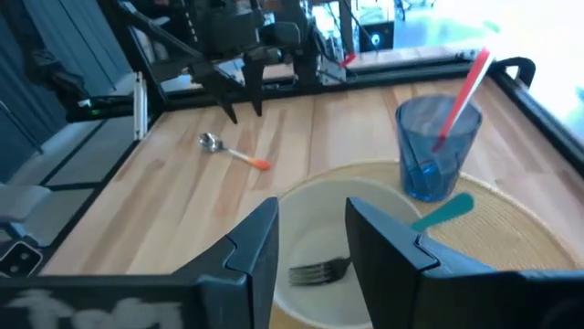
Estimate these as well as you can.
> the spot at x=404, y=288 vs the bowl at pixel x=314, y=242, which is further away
bowl at pixel x=314, y=242
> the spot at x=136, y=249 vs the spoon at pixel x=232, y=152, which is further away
spoon at pixel x=232, y=152
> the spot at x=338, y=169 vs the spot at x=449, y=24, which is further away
spot at x=449, y=24
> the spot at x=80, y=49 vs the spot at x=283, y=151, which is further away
spot at x=80, y=49
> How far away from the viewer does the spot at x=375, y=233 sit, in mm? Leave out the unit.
80
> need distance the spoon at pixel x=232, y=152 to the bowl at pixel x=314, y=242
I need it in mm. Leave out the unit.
254
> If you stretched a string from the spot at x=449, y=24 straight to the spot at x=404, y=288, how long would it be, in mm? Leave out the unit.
3478
